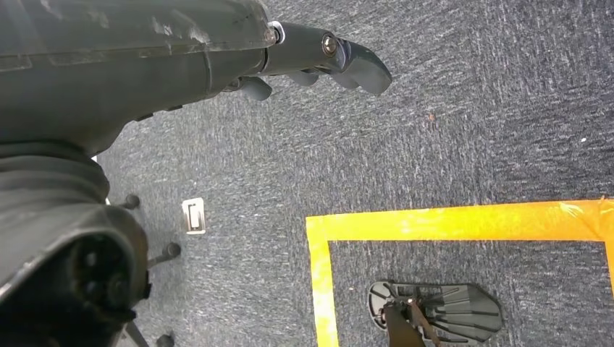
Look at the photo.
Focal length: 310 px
the surface at [512, 56] depth value - 48.3 centimeters
the surface at [585, 265] depth value - 42.5 centimeters
the surface at [119, 183] depth value - 133.1 centimeters
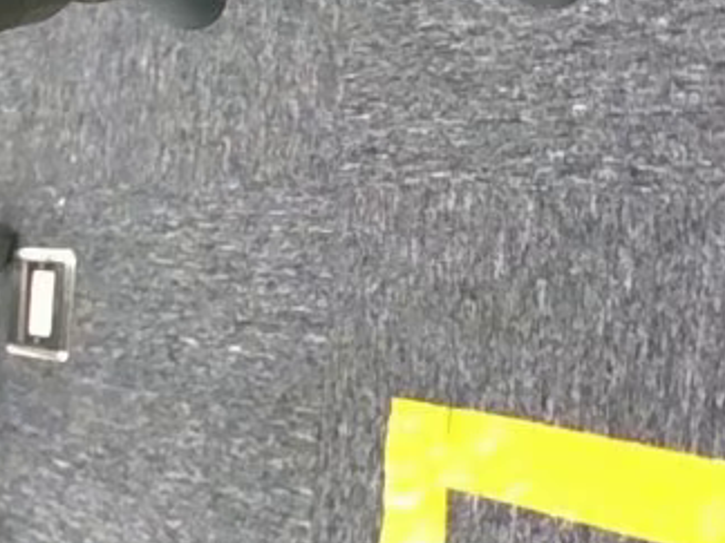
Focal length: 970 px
the surface at [14, 459] depth value - 100.2 centimeters
the surface at [265, 94] depth value - 79.6 centimeters
the surface at [658, 537] depth value - 57.2 centimeters
